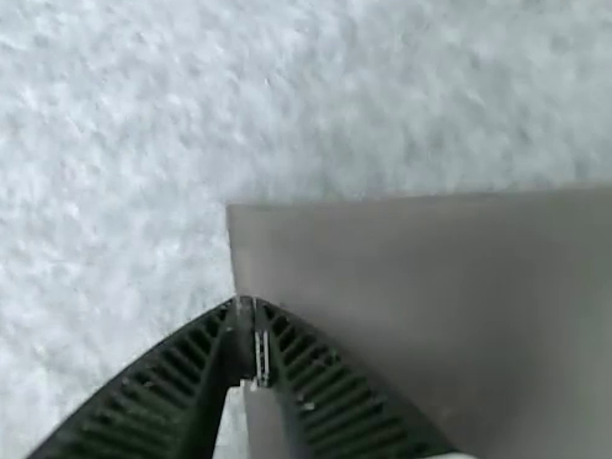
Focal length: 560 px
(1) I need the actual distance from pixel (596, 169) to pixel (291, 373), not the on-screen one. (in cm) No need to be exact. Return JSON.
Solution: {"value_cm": 12}
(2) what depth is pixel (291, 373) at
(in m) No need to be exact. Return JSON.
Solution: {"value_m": 0.10}
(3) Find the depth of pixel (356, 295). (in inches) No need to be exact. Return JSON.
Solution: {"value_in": 6}
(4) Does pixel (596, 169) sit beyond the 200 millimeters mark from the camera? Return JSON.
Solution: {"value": false}
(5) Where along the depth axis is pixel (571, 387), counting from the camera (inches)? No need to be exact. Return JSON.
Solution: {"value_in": 6}
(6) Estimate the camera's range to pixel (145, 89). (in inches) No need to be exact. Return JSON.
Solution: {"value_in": 6}
